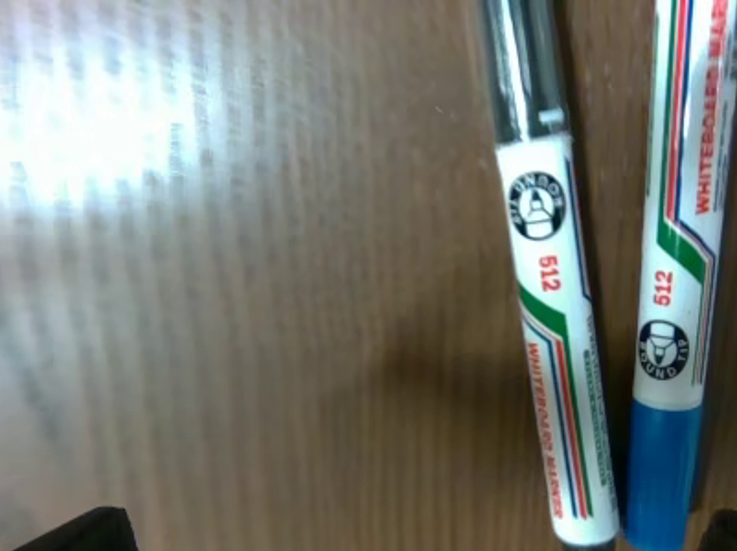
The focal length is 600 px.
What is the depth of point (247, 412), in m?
0.148
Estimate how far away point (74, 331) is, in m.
0.142
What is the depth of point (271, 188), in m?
0.131
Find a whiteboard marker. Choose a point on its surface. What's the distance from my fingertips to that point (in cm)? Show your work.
Where the fingertips would meet: pixel (404, 542), depth ~ 9.5 cm
Whiteboard marker: pixel (530, 112), depth ~ 11.2 cm
Forward = object depth - fingertip depth = 11.2 - 9.5 = 1.7 cm
Right of the fingertips ~ 2.3 cm
Down from the fingertips ~ -7.5 cm
Total distance = sqrt(forward**2 + right**2 + down**2) = sqrt(1.7**2 + 2.3**2 + (-7.5)**2) = 8.0 cm
